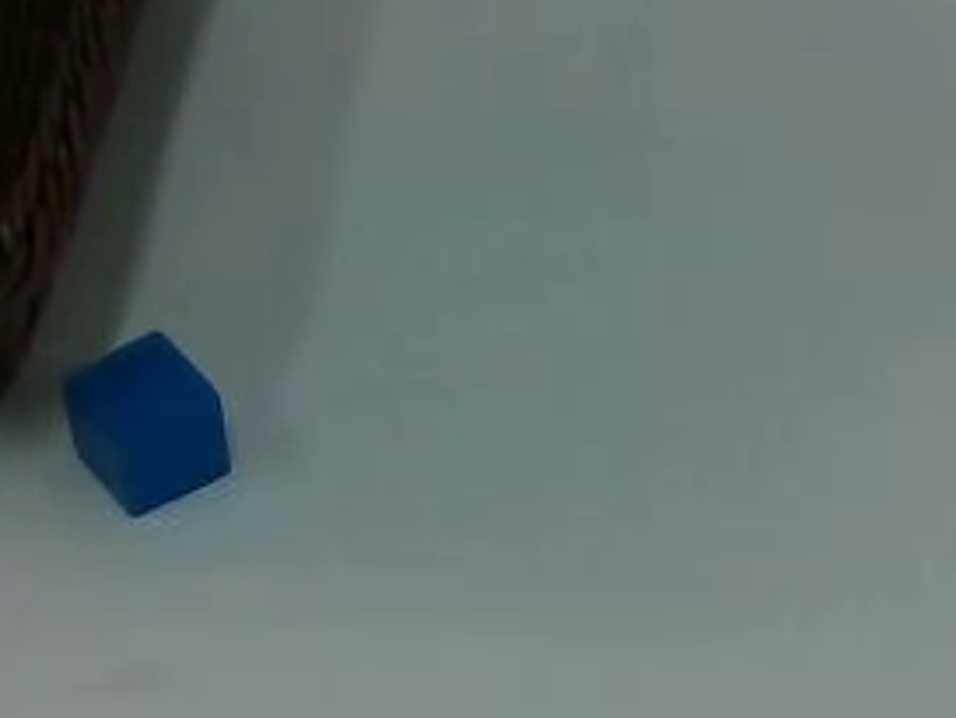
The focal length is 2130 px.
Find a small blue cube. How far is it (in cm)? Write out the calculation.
Position in the image: (148, 425)
Edge pixels: (113, 354), (183, 495)
Span in the image = √((183 - 113)² + (495 - 354)²) = 157 px
Actual span ≈ 3.9 cm
Depth = focal length · actual span / span in the image = 2130 · 3.9 / 157 = 52.9 cm
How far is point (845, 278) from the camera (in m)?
0.584
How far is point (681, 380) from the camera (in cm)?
56.1
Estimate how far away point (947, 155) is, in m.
0.617
